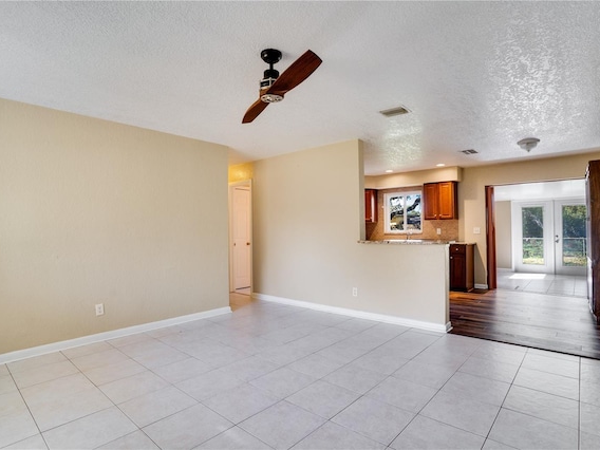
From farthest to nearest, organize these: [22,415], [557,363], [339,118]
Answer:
[339,118]
[557,363]
[22,415]

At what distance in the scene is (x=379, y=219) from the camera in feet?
26.9

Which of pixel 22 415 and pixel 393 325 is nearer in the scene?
pixel 22 415

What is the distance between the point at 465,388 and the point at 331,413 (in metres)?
1.10

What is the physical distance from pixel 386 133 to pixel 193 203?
2.81 meters

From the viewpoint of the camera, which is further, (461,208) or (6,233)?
(461,208)

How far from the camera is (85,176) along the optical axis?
370 cm

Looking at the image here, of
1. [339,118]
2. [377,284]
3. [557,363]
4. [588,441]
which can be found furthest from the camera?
[377,284]

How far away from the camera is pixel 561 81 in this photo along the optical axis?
8.87 ft

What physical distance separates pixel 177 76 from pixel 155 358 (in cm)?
259

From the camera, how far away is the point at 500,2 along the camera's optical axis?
1.79m

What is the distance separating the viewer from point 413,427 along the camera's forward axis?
1.98 meters

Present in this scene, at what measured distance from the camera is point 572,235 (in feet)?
28.7

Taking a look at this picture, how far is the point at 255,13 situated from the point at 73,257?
317cm

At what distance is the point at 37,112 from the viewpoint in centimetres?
341

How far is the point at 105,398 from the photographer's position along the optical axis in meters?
2.44

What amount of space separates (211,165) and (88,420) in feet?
11.2

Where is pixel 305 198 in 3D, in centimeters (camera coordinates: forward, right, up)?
(521, 10, 43)

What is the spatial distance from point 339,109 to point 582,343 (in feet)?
11.7

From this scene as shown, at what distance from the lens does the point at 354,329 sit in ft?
13.3

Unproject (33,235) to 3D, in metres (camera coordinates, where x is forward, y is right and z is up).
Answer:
(3.37, -2.66, -0.10)

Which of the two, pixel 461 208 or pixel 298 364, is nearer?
pixel 298 364

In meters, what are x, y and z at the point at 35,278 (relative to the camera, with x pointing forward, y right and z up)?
(3.37, -2.65, -0.53)
